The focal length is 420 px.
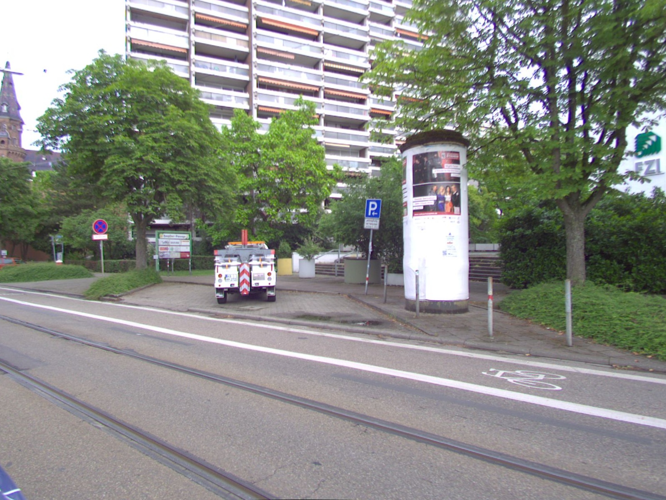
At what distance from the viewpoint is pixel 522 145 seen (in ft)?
34.3

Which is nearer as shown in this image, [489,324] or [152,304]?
[489,324]

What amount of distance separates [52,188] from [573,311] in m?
47.4

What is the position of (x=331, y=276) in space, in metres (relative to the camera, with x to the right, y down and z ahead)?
(-0.12, 1.47, 23.89)

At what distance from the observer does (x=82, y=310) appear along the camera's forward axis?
38.4 ft

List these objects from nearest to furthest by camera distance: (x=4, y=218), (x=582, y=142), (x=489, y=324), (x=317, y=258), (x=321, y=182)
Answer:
(x=489, y=324), (x=582, y=142), (x=317, y=258), (x=321, y=182), (x=4, y=218)

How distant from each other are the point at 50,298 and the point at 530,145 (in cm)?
1717

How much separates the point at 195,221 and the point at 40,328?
22886 mm

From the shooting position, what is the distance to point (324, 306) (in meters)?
12.0

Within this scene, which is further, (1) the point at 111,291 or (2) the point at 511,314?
(1) the point at 111,291

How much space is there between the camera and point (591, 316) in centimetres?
770

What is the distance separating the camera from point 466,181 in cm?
997

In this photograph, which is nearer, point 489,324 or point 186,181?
point 489,324

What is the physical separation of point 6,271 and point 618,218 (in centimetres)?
3154

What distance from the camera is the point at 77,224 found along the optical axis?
1255 inches

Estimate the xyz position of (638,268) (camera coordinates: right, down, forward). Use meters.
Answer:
(8.31, 0.49, 11.88)

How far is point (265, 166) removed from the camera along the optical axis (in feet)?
91.8

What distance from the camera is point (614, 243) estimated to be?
12199 mm

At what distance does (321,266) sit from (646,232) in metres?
18.4

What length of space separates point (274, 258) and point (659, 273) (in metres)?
10.5

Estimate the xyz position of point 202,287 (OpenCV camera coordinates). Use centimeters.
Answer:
(-607, 168, 1885)

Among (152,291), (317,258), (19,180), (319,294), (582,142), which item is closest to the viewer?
(582,142)

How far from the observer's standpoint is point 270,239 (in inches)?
1224
